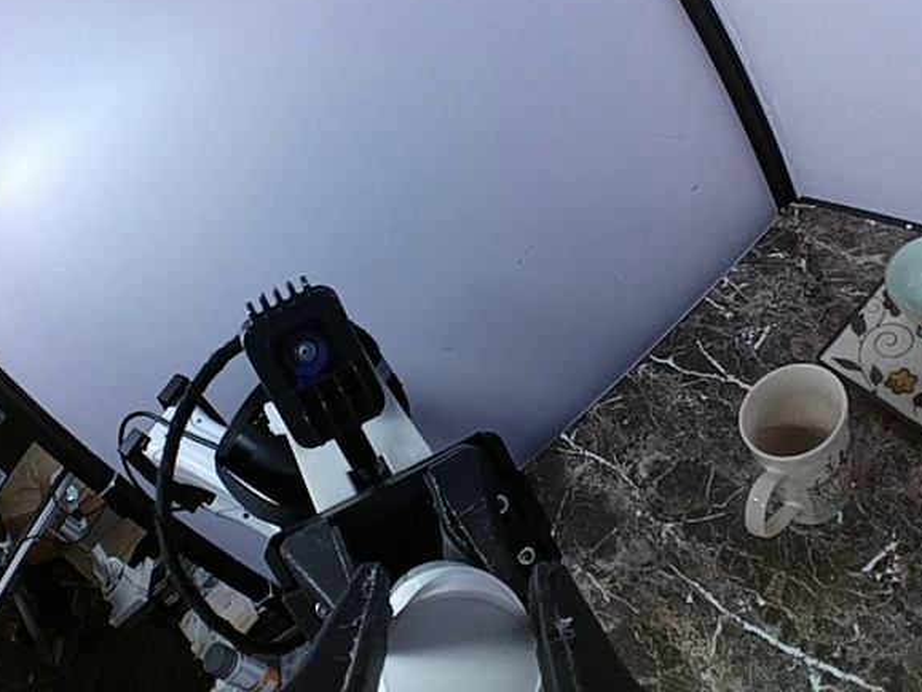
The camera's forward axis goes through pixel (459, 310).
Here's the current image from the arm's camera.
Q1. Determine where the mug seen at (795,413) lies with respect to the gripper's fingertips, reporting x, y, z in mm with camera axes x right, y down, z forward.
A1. (288, 37, 310)

